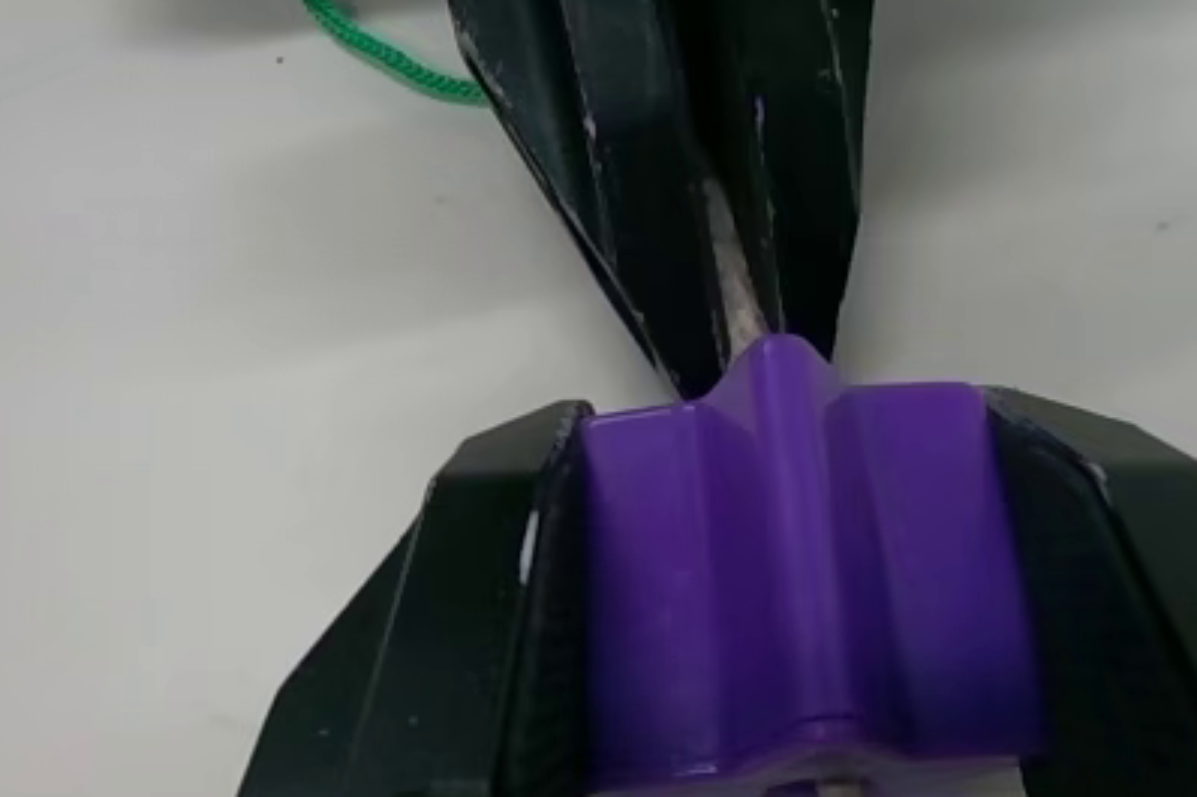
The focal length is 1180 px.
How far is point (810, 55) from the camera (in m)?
0.099
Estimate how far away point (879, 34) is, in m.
0.132
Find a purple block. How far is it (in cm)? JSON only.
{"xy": [807, 606], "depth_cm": 7.4}
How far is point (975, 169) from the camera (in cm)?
12.5
